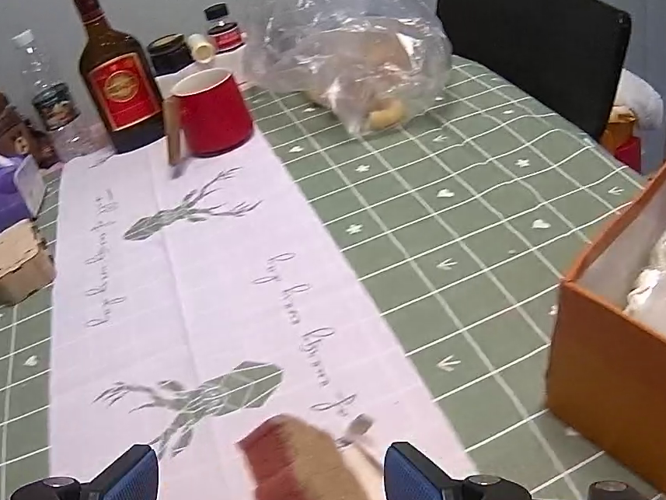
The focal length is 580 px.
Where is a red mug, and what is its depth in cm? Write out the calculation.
Position in the image: (214, 115)
Endpoints: (179, 123), (243, 99)
Apparent size = sqrt((243 - 179)**2 + (123 - 99)**2) = 68 px
Physical size ~ 8.7 cm
Depth = focal length * physical size / apparent size = 580 * 8.7 / 68 = 74.2 cm
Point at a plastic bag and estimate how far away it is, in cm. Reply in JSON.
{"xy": [339, 31], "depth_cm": 60.1}
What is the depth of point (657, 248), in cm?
34.3
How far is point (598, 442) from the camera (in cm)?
32.2
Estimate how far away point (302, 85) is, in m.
0.64
